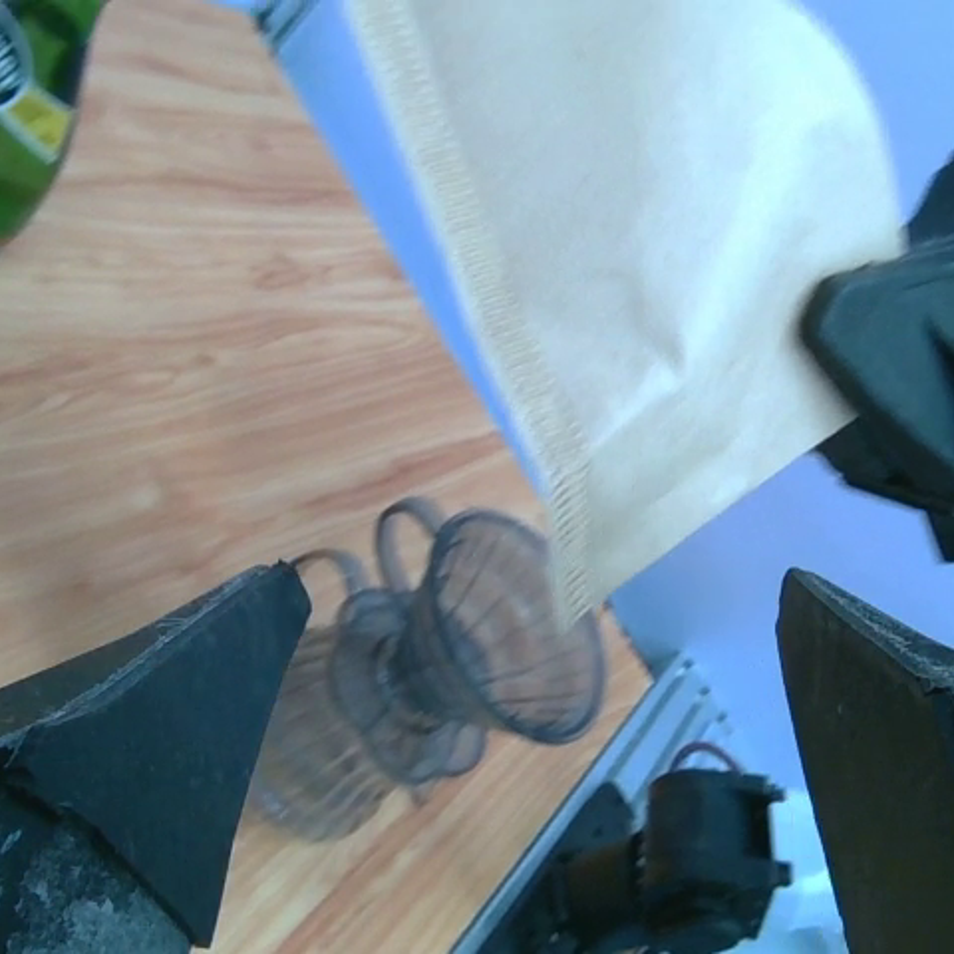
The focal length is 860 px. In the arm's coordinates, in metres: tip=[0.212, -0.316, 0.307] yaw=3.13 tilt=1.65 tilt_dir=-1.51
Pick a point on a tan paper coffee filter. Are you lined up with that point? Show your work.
Tan paper coffee filter: at (640, 138)
Spot straight below the gripper: (528, 585)
Error right in the picture ≈ -0.031 m (measured in the arm's xy plane; from this camera angle, the point appears right of the landing spot)
Error up in the picture ≈ 0.040 m
Picture right, in the arm's axes = (cos(yaw), sin(yaw)) = (cos(3.13), sin(3.13)) = (-1.000, 0.012)
Picture up, in the arm's axes = (-sin(yaw), cos(yaw)) = (-0.012, -1.000)
Move = error right × picture right + error up × picture up = -0.031 × (-1.000, 0.012) + 0.040 × (-0.012, -1.000) = (0.031, -0.040) m
New position = tip + move = (0.212, -0.316) + (0.031, -0.040) = (0.243, -0.356) m
Distance to move = √(0.031² + (-0.040)²) = 0.051 m
Lined up (within 0.02 m)? 0.051 ≥ 0.02, so no
